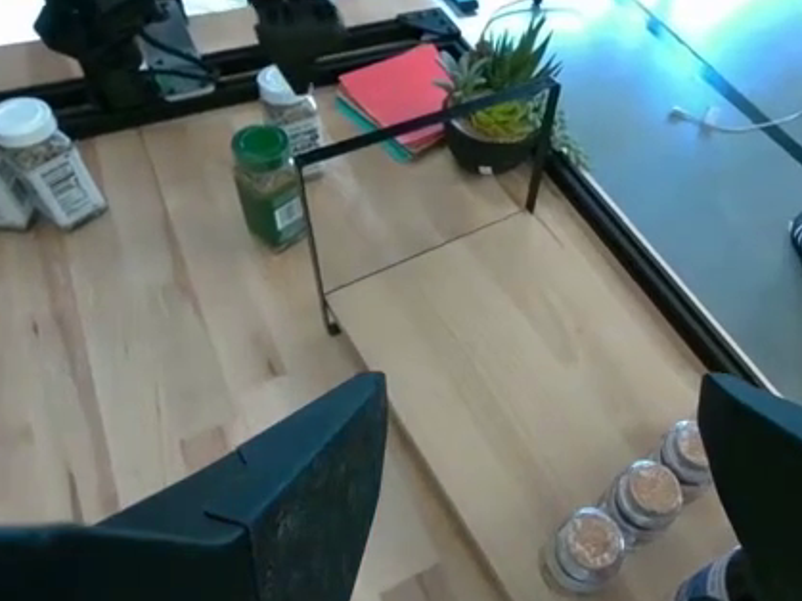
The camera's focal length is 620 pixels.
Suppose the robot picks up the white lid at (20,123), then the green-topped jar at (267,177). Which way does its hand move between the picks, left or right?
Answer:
right
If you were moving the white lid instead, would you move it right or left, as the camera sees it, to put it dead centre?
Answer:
right
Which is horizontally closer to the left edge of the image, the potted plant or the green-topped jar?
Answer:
the green-topped jar
